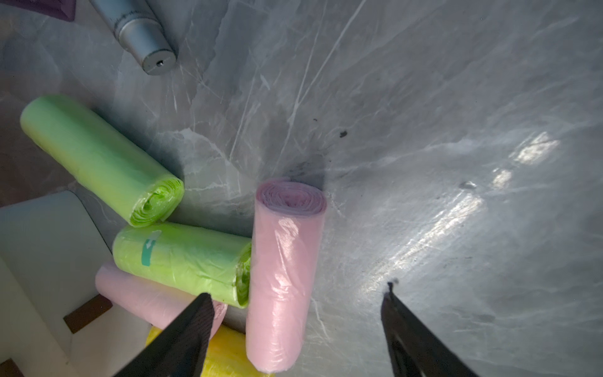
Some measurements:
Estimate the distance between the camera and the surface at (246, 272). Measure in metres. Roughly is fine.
The surface at (246, 272) appears at a camera distance of 0.16 m.
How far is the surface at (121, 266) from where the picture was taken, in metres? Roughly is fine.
The range from the camera to the surface at (121, 266) is 0.19 m.
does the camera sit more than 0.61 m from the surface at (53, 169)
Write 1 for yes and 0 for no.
0
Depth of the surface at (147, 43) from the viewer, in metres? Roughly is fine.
Along the camera's viewing axis, the surface at (147, 43) is 0.15 m out.
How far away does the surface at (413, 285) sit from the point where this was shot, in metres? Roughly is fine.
From the viewpoint of this photo, the surface at (413, 285) is 0.15 m away.
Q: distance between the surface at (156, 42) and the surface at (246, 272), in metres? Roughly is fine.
The estimated distance from the surface at (246, 272) to the surface at (156, 42) is 0.17 m.
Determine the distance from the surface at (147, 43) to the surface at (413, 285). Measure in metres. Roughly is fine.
Measured point to point, the surface at (147, 43) and the surface at (413, 285) are 0.25 m apart.
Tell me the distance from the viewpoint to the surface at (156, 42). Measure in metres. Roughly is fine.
In camera coordinates, the surface at (156, 42) has a depth of 0.15 m.
